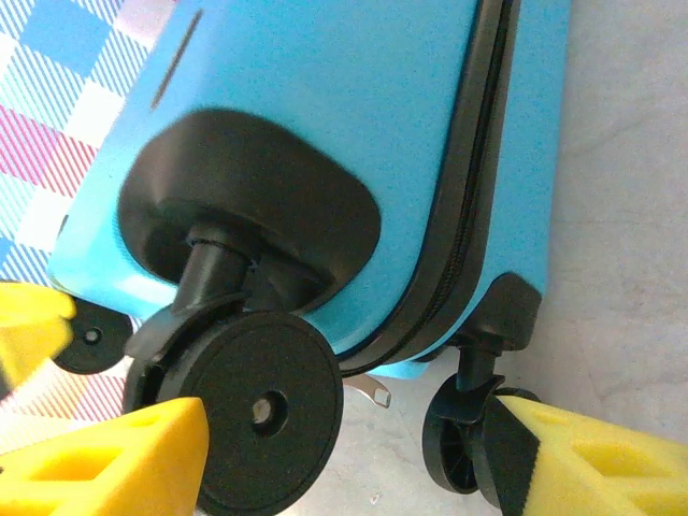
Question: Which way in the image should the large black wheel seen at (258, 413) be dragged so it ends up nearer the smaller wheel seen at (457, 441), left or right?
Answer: Right

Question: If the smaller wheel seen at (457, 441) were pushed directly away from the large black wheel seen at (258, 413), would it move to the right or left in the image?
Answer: Right

